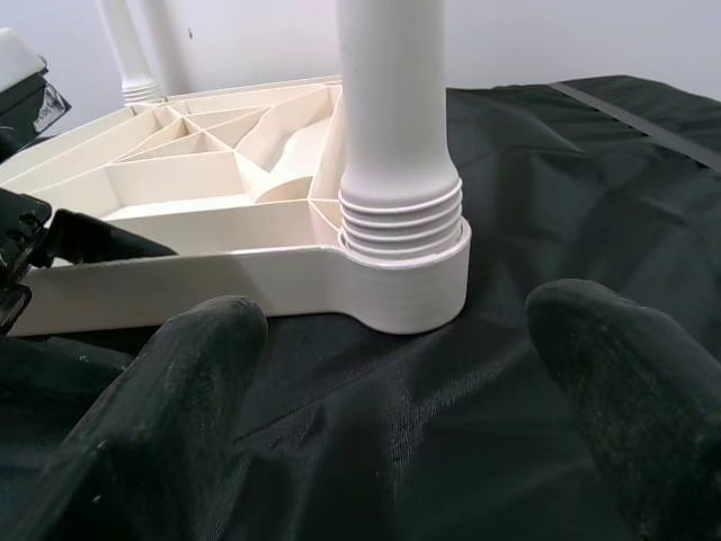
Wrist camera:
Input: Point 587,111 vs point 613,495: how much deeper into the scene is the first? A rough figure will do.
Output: about 0.37 meters
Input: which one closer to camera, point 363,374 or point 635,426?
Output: point 635,426
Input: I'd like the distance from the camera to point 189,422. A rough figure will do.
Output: about 0.06 meters
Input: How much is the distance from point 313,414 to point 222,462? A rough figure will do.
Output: about 0.08 meters
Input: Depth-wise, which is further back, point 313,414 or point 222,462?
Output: point 313,414
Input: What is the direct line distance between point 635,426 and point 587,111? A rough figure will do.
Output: about 0.45 meters
